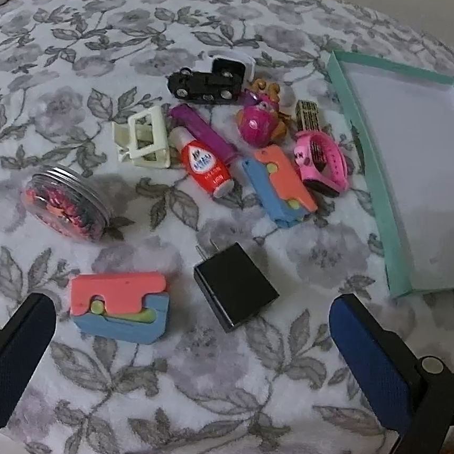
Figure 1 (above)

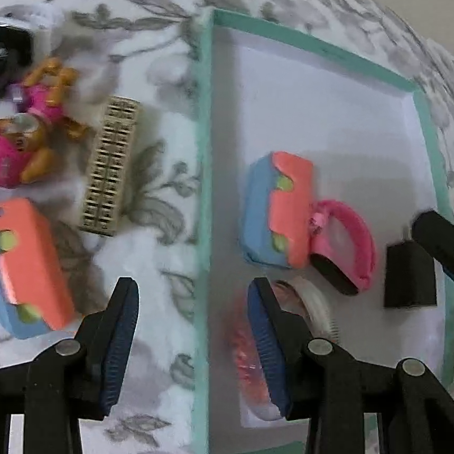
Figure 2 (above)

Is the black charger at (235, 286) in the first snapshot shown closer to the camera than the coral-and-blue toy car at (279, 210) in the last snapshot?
no

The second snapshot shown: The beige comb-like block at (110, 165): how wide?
0.8 inches

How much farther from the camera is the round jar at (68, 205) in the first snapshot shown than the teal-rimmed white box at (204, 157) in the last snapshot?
1.4 inches

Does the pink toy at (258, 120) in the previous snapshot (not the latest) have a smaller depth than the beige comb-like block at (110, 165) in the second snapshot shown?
no

